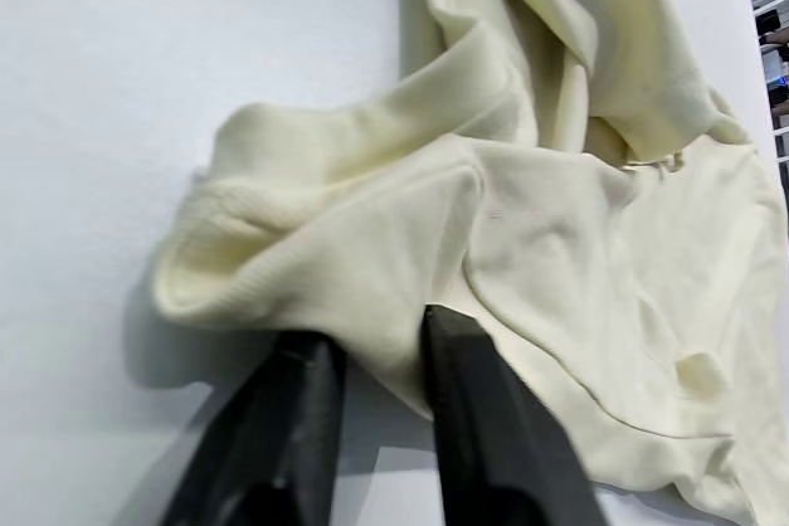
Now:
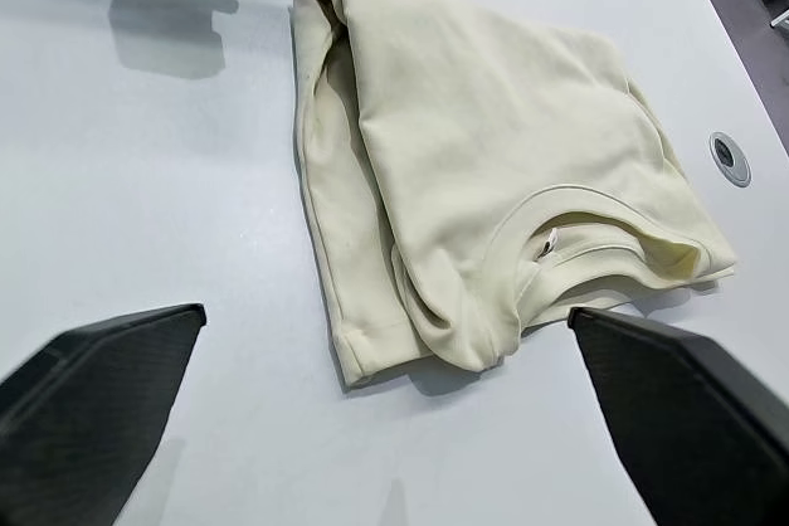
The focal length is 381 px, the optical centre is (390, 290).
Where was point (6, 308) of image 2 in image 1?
out of view
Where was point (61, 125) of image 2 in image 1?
out of view
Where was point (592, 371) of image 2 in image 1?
on the gripper
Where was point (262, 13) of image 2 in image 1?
out of view
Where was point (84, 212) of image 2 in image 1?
out of view
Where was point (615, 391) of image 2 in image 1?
on the gripper
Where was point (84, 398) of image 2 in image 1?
on the gripper
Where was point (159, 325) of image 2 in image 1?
on the gripper
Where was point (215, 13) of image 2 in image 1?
out of view
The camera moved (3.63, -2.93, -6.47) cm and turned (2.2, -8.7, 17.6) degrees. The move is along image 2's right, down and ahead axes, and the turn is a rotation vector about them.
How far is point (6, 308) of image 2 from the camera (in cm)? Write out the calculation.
In image 1: out of view, so can't triangulate
Depth ≈ 12.5 cm
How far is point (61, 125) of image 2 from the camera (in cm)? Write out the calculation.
In image 1: out of view, so can't triangulate
Depth ≈ 14.8 cm
